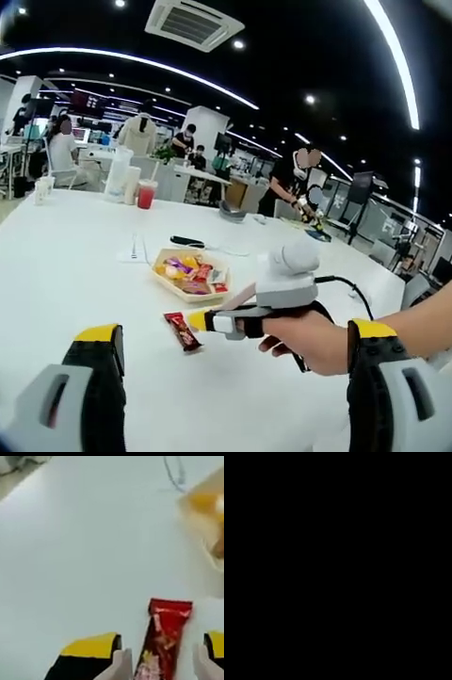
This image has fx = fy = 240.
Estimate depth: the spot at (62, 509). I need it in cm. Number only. 41.2
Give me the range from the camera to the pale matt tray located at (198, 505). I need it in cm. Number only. 25.6
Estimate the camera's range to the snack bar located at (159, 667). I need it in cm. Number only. 16.0
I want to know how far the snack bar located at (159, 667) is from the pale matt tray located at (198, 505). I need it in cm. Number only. 18.7
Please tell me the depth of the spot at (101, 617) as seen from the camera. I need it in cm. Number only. 22.6
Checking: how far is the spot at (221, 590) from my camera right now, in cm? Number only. 19.6
